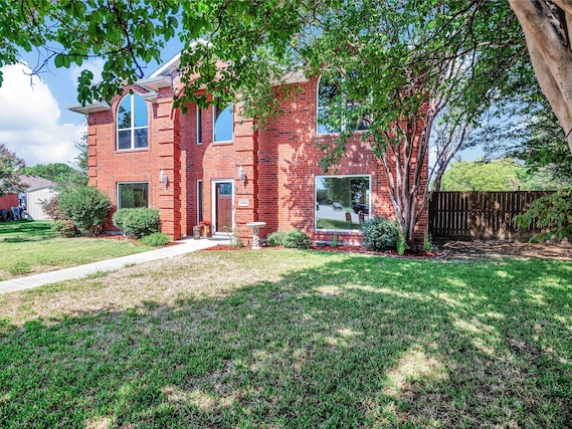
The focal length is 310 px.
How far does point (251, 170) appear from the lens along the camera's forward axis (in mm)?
11011

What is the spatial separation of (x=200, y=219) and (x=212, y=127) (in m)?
3.84

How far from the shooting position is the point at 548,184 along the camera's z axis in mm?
20791

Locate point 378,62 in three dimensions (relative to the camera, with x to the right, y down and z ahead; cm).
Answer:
(115, -189, 393)

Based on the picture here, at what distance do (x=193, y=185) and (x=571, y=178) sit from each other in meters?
16.1

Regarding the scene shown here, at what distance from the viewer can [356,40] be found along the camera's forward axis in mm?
7375

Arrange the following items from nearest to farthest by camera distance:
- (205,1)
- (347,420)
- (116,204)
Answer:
1. (347,420)
2. (205,1)
3. (116,204)

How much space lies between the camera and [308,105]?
36.3ft

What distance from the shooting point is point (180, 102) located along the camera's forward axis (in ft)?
12.7

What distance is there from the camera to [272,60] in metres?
9.20

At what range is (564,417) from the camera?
2.39 meters

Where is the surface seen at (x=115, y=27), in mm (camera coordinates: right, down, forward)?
(-1547, -1690, 2770)

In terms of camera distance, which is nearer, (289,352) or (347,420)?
(347,420)

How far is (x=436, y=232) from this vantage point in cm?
1198

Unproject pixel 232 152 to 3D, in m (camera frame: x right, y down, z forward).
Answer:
(-2.09, -2.43, 12.10)

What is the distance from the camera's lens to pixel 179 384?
2682 mm

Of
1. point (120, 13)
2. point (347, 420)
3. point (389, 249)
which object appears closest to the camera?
point (347, 420)

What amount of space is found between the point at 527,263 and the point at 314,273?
17.2 feet

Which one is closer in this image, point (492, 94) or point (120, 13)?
point (120, 13)

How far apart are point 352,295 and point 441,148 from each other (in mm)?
6925

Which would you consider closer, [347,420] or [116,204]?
[347,420]

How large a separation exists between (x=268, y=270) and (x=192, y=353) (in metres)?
3.85

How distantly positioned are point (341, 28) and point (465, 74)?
290 cm
